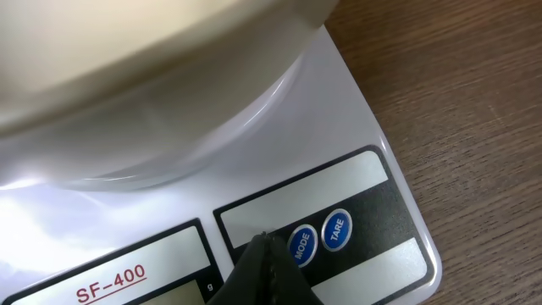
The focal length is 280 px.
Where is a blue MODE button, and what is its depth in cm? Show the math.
Location: (302, 245)
Edge pixels: (296, 227), (312, 259)
Span in the image = sqrt((312 - 296)^2 + (259 - 227)^2) = 36 px
Real span ≈ 1.2 cm
Distance = focal length * real span / span in the image = 280 * 1.2 / 36 = 9.3 cm
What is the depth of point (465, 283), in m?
0.116
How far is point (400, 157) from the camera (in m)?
0.129
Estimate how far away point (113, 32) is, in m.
0.110
